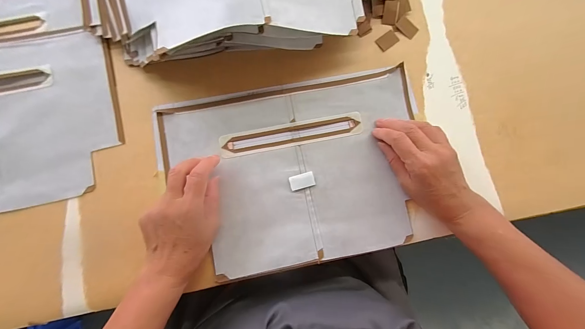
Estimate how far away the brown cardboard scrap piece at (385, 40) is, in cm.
37.7
